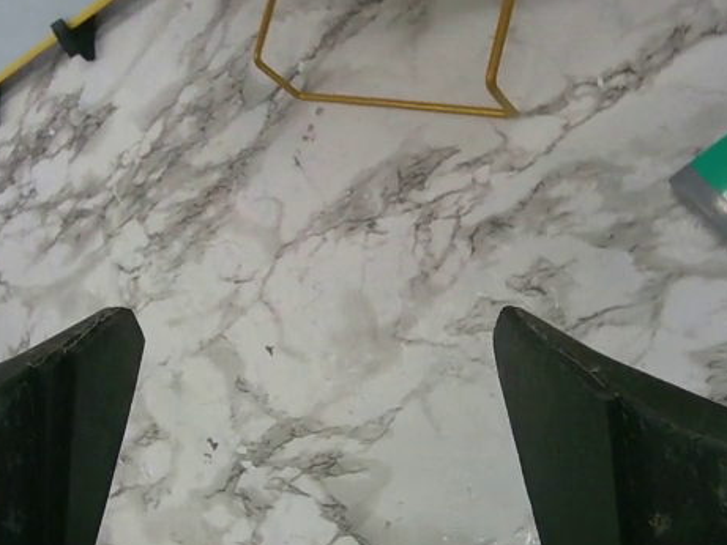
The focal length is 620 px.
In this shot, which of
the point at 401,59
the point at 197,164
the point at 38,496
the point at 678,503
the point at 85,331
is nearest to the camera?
the point at 678,503

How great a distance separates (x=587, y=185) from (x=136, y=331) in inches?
9.35

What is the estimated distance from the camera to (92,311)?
0.491 m

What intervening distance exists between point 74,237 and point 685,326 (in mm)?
455

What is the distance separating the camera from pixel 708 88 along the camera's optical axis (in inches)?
11.23

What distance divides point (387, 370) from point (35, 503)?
266mm

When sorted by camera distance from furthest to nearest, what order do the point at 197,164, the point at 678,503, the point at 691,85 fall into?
the point at 197,164, the point at 691,85, the point at 678,503

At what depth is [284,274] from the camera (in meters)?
0.397

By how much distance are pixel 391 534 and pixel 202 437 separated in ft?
0.489

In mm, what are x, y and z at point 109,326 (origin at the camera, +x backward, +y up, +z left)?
(-129, -11, 54)

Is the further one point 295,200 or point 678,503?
point 295,200

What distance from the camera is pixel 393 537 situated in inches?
13.56

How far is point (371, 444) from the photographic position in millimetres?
356

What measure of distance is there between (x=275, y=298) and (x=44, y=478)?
0.980 ft

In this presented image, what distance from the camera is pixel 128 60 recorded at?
19.60 inches

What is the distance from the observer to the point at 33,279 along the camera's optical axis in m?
0.536

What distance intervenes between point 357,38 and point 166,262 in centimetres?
21.1

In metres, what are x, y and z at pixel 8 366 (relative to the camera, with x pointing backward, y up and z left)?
(-0.103, -0.016, 0.060)

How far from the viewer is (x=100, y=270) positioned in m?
0.491

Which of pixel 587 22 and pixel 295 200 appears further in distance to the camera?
pixel 295 200

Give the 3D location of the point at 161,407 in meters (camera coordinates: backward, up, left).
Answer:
(-0.442, -0.097, 0.145)

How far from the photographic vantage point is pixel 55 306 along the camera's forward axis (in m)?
0.516

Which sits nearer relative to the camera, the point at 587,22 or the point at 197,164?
the point at 587,22
